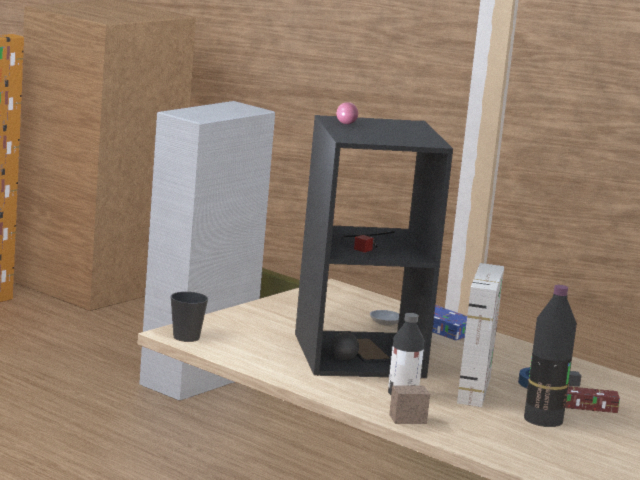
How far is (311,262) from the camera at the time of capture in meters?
4.04

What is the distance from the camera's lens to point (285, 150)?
705.5cm

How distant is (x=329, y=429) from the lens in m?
5.48

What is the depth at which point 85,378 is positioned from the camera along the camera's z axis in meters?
5.72

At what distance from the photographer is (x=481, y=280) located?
3837 millimetres

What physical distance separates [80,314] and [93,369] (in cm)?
57.2

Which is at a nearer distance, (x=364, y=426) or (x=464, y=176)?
(x=364, y=426)

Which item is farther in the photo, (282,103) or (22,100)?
(282,103)

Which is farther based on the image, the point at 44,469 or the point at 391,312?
the point at 44,469

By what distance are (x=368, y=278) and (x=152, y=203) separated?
176.9 centimetres

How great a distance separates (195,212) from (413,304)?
4.843 ft

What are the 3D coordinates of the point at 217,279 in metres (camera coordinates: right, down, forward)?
(-0.335, 0.129, 5.595)

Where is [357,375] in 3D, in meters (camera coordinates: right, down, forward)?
(0.087, 0.314, 3.969)

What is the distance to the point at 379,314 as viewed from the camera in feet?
14.41

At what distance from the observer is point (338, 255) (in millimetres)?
3910

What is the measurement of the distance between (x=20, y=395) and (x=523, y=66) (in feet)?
8.22

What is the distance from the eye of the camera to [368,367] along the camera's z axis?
13.129ft

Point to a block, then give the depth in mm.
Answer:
(363, 243), 3949 mm

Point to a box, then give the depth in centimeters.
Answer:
(480,334), 380.8 centimeters
